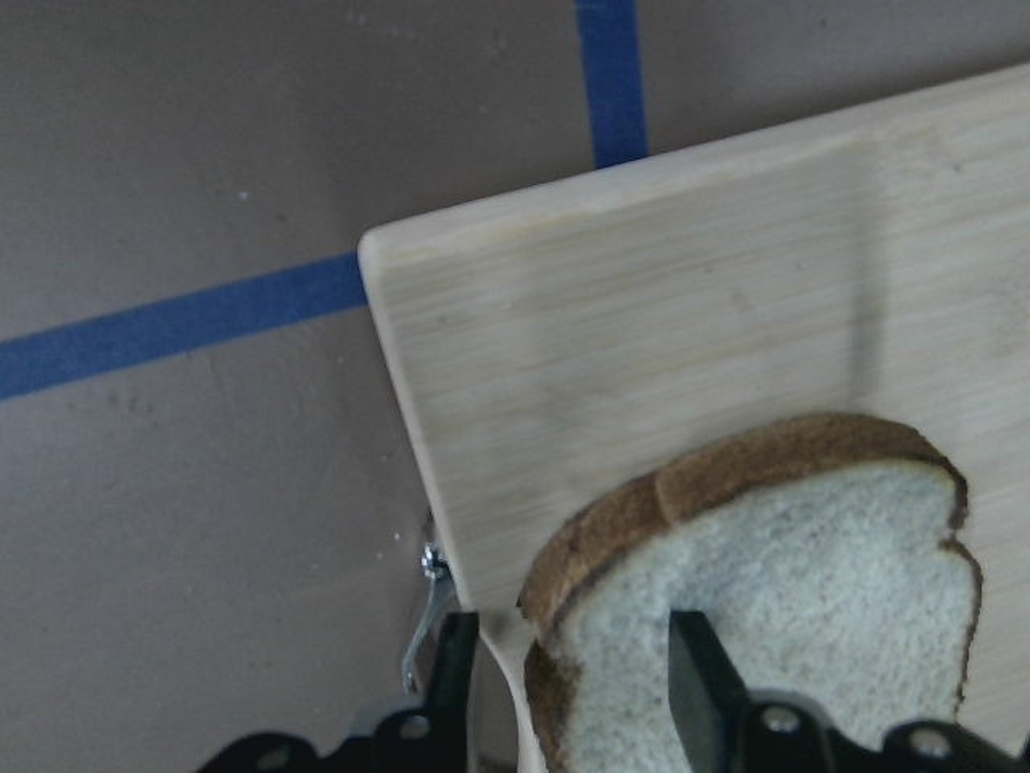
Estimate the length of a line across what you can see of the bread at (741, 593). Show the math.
Actual size ≈ 9.8 cm
Opposite edges: (528, 619), (975, 565)
Size in pixels = √((975 - 528)² + (619 - 565)²) = 450 px
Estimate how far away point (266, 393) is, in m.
0.137
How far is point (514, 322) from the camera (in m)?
0.126
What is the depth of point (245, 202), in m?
0.120
